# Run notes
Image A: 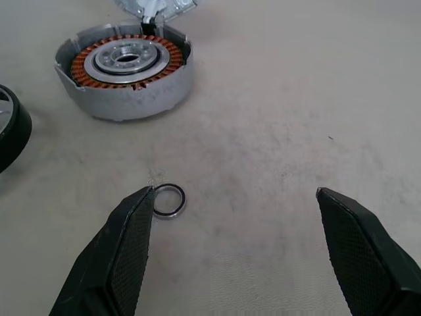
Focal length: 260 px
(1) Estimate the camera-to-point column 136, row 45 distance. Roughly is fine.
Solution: About 0.19 metres
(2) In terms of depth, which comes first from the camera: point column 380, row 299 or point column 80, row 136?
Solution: Point column 380, row 299
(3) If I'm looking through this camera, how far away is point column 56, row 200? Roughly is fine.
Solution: About 0.13 metres
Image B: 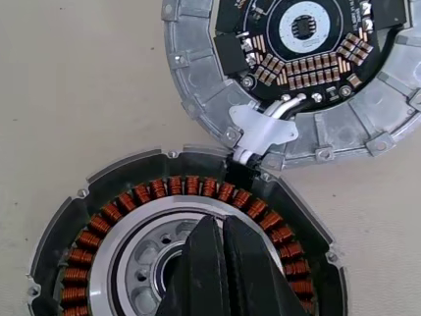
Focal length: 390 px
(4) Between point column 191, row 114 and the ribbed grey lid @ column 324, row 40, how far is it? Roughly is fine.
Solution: About 0.05 metres
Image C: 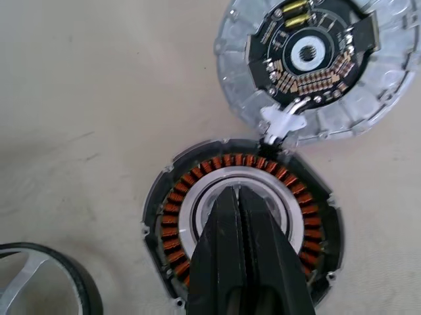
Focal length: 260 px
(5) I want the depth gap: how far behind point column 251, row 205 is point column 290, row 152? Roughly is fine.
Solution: About 0.05 metres
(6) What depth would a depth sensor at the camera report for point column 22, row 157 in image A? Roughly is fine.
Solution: About 0.15 metres
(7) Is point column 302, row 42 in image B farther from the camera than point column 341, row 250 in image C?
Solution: Yes
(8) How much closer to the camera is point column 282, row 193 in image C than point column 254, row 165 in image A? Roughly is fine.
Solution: 0.02 metres
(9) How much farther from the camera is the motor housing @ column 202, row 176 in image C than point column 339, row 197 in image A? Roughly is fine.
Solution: 0.05 metres
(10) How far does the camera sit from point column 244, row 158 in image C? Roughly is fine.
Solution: About 0.15 metres
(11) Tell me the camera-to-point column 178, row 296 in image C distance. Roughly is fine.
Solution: About 0.10 metres
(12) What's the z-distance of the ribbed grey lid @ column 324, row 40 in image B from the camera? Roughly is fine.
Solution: About 0.13 metres
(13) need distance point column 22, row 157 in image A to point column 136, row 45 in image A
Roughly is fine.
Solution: About 0.11 metres
